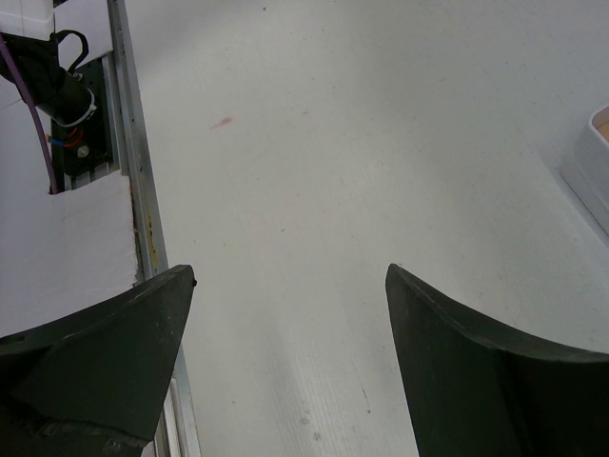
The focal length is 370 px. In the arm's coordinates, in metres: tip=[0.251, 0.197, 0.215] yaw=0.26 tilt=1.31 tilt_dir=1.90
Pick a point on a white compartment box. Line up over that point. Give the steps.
White compartment box: at (584, 170)
Going straight down, the gripper lands at: (354, 341)
Error right in the image ≈ 0.192 m
Error up in the image ≈ 0.118 m
Image right, in the arm's axes = (cos(yaw), sin(yaw)) = (cos(0.26), sin(0.26)) = (0.966, 0.257)
Image up, in the arm's axes = (-sin(yaw), cos(yaw)) = (-0.257, 0.966)
Move = error right × image right + error up × image up = 0.192 × (0.966, 0.257) + 0.118 × (-0.257, 0.966) = (0.155, 0.163) m
Target = tip + move = (0.251, 0.197) + (0.155, 0.163) = (0.406, 0.360) m
Distance to move = √(0.155² + 0.163²) = 0.225 m
Lined up before moving (within 0.02 m)? 0.225 ≥ 0.02, so no
